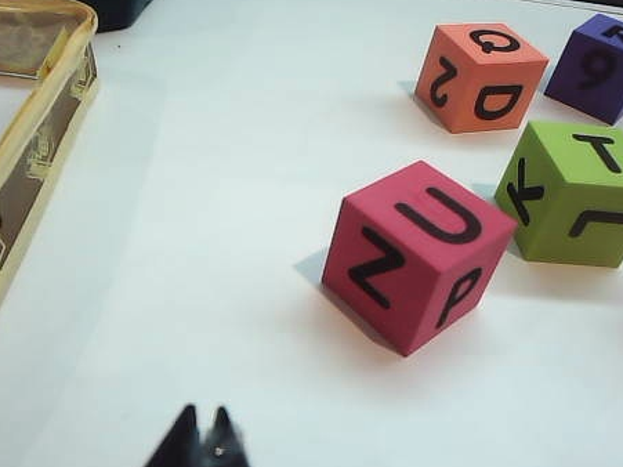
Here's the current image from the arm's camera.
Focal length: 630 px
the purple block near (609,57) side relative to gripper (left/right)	Right.
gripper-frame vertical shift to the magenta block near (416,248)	2.2 inches down.
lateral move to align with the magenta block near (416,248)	2.5 inches right.
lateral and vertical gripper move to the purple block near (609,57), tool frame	9.1 inches right and 2.0 inches down.
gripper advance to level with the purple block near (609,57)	13.2 inches.
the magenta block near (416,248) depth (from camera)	9.1 inches.
